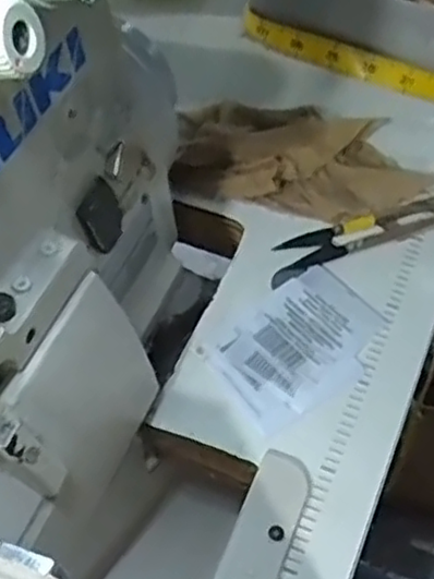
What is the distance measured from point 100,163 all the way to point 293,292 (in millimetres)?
129

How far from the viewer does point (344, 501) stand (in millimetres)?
318

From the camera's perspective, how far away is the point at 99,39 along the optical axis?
282 mm

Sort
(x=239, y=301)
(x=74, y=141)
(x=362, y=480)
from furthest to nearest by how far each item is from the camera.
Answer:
1. (x=239, y=301)
2. (x=362, y=480)
3. (x=74, y=141)

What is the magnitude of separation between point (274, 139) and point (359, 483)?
20.4 centimetres

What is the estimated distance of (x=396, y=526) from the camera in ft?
3.523

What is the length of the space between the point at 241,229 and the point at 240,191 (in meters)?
0.021

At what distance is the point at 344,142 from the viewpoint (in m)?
0.428

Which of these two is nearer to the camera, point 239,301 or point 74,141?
point 74,141

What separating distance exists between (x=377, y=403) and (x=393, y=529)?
0.808 m

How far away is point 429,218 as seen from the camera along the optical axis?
414mm

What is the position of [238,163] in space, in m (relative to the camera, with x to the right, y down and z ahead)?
(0.012, -0.071, 0.426)

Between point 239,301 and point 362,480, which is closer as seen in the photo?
point 362,480

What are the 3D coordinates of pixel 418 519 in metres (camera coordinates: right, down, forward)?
(0.302, 0.345, 1.082)

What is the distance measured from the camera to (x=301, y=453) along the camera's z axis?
1.089ft

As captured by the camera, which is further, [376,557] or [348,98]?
[376,557]

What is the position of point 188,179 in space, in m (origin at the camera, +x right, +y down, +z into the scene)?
(-0.016, -0.061, 0.424)

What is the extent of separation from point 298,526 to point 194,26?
1.138ft

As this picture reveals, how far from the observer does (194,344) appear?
36.8 cm

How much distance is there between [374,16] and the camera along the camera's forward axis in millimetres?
471

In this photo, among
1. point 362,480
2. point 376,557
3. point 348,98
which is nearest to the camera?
point 362,480

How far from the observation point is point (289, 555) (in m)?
0.303

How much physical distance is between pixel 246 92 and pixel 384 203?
0.490 feet
